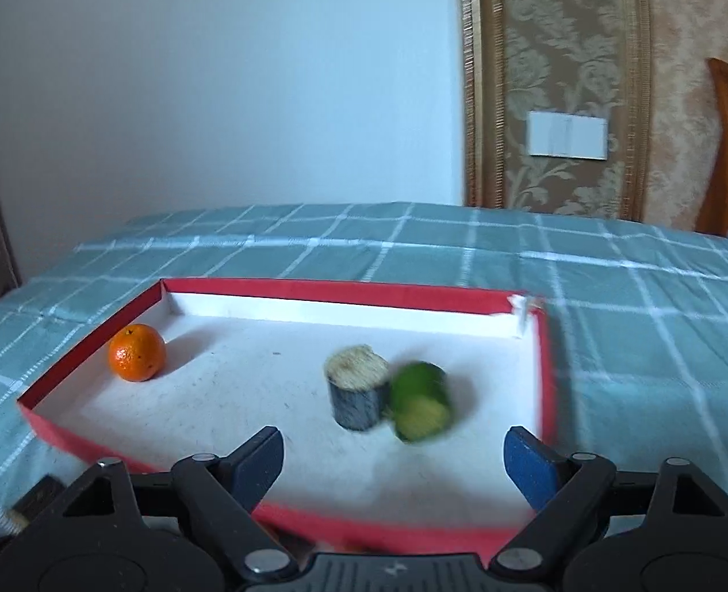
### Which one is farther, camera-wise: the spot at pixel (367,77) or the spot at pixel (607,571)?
the spot at pixel (367,77)

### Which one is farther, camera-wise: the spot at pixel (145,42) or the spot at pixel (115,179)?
the spot at pixel (115,179)

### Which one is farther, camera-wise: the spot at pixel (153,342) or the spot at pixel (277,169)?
the spot at pixel (277,169)

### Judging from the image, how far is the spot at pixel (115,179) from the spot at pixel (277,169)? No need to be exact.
about 0.41 m

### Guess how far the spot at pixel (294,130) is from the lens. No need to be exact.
about 0.85 m

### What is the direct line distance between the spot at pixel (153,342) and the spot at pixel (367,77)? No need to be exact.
about 0.72 m

